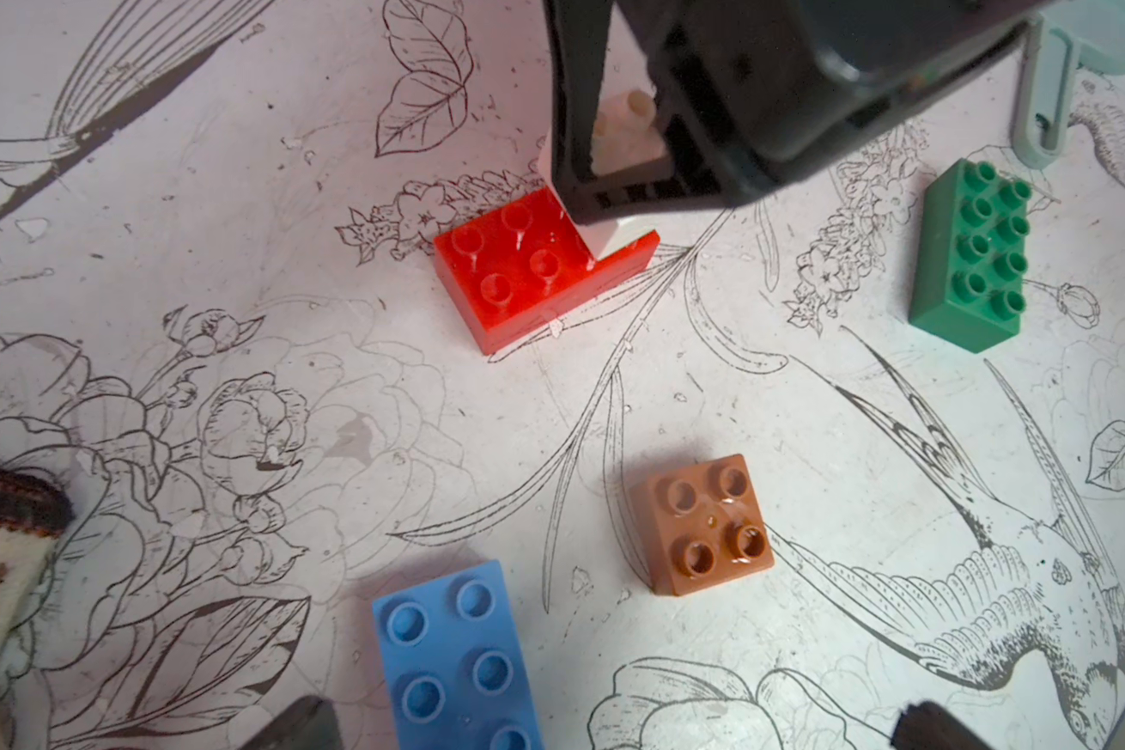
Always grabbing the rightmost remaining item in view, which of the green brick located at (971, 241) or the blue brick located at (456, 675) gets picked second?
the blue brick
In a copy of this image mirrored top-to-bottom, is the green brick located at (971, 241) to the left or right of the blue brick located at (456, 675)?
right
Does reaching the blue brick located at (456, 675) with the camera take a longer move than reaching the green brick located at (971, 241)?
no
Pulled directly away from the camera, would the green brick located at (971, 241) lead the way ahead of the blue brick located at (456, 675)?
yes
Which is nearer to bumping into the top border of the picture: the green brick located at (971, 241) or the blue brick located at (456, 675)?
the green brick
